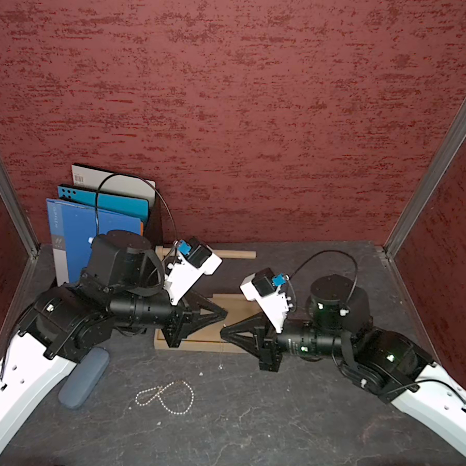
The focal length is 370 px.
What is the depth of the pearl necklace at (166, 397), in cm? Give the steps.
Real size ≈ 14.5 cm
Edge pixels: (136, 397), (195, 397)
Apparent size = 195 − 136 = 59 px
Distance from the camera = focal length × real size ÷ apparent size = 370 × 14.5 ÷ 59 = 90.9 cm
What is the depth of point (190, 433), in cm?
85.8
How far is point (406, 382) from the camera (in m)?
0.457
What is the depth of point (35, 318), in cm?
42.8
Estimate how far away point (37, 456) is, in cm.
82.8
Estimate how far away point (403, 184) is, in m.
1.090
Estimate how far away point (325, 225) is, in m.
1.205
